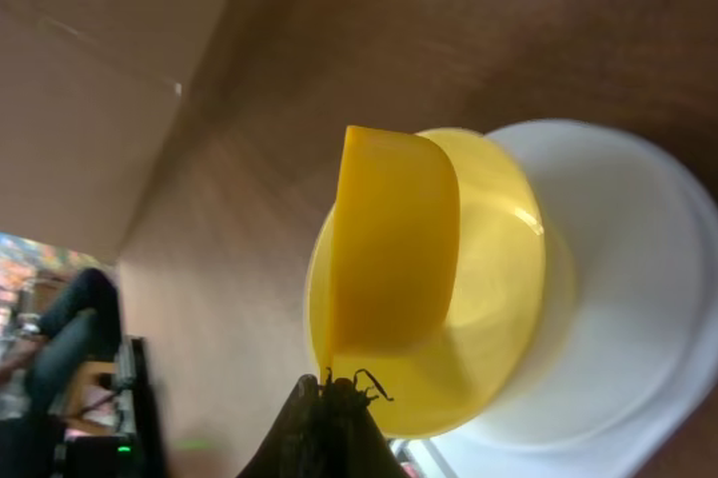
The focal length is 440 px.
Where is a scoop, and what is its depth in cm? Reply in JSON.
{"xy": [394, 241], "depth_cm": 9.5}
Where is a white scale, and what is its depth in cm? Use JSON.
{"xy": [622, 365], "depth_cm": 14.4}
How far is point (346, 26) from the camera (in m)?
0.425
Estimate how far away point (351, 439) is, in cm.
6.5
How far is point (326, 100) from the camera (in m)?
0.416
